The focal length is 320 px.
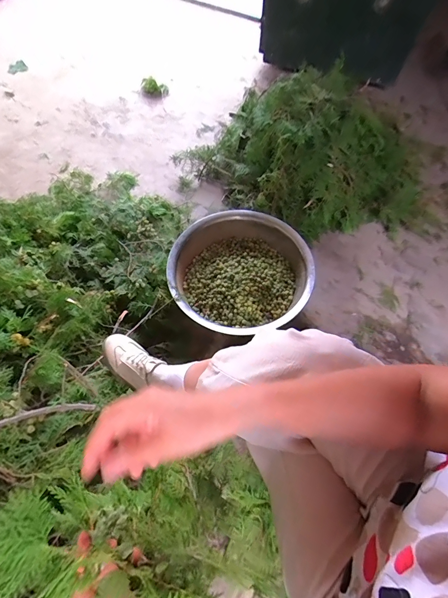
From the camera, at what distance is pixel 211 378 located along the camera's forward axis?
516 millimetres

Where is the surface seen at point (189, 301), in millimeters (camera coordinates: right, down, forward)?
(-110, 8, 1020)

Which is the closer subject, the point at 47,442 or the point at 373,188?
the point at 47,442

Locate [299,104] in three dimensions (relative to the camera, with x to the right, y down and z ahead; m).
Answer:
(0.276, -0.708, 1.158)

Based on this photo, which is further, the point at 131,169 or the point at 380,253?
the point at 131,169

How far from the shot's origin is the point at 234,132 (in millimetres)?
1325

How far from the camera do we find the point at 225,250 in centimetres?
110.7

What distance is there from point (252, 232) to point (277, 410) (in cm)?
86.9

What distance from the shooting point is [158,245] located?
41.66 inches

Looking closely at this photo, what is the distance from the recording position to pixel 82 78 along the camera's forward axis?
5.594 ft

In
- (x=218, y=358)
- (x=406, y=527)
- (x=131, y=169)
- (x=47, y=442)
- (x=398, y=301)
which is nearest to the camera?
(x=406, y=527)

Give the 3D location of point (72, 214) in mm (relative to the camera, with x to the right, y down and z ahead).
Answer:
(-538, -299, 1127)

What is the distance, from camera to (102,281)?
100.2 centimetres

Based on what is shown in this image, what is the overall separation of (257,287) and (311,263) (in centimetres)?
18.0

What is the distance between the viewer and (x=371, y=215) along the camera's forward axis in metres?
1.24

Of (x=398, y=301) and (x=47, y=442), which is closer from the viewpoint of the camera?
(x=47, y=442)

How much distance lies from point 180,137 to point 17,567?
161.7 centimetres

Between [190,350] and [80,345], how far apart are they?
31.5 cm

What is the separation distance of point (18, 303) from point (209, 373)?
1.679 ft

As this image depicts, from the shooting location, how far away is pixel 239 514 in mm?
775

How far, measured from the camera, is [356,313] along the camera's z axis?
1052mm

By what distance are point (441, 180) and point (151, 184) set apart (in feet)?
4.46

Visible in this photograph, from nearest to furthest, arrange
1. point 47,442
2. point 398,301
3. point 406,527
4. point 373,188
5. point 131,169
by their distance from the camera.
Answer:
point 406,527 → point 47,442 → point 398,301 → point 373,188 → point 131,169
